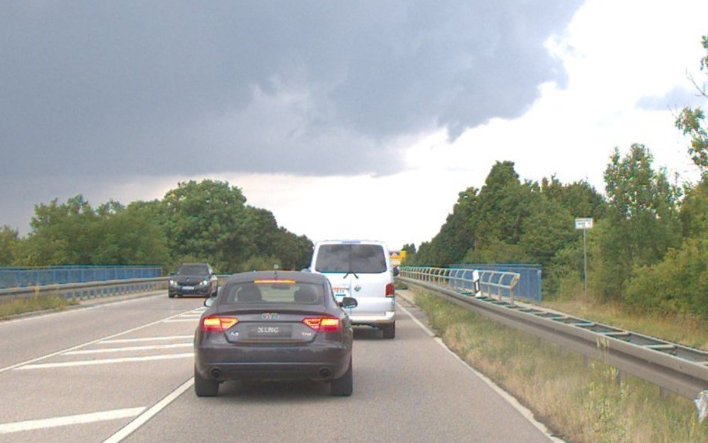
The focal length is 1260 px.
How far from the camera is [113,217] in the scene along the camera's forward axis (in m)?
72.4

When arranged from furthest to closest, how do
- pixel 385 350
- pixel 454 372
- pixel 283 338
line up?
pixel 385 350 → pixel 454 372 → pixel 283 338

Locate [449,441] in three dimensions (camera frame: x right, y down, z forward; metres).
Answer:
(0.83, 1.82, 10.88)

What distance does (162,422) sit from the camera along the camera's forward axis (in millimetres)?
12284

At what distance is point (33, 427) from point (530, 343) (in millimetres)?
10118

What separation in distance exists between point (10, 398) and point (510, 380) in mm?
6014

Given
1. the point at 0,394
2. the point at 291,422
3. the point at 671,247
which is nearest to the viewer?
the point at 291,422

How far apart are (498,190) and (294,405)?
215 feet

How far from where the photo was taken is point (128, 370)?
60.0ft

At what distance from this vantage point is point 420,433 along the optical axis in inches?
449

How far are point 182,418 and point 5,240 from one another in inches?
2305

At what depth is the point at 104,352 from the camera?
71.7 ft

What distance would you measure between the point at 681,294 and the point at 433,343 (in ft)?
31.9

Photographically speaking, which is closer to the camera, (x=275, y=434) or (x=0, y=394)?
(x=275, y=434)

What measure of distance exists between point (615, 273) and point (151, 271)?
38.5 m

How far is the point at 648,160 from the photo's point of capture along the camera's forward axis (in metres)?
37.9

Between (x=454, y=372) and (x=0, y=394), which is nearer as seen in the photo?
(x=0, y=394)

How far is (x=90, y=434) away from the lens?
448 inches

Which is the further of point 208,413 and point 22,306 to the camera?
point 22,306

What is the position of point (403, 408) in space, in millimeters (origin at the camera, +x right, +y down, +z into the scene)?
(523, 1901, 13368)

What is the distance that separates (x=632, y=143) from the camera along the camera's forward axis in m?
37.8

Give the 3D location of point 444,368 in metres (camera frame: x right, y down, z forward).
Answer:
(1.33, 2.06, 18.49)

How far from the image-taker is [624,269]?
36496 mm
